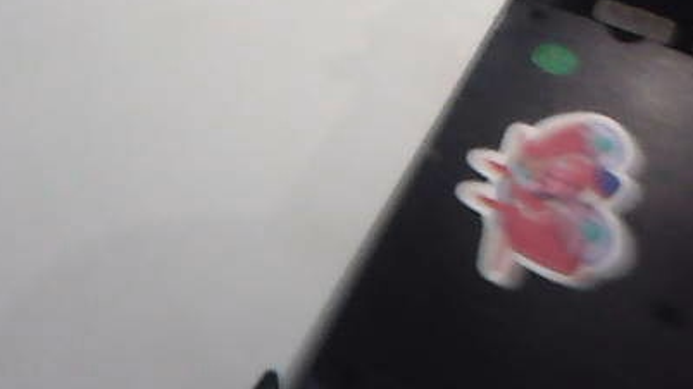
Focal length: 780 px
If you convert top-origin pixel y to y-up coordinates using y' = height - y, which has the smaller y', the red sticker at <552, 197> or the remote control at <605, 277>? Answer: the remote control
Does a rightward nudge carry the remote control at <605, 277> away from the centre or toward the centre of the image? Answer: away from the centre
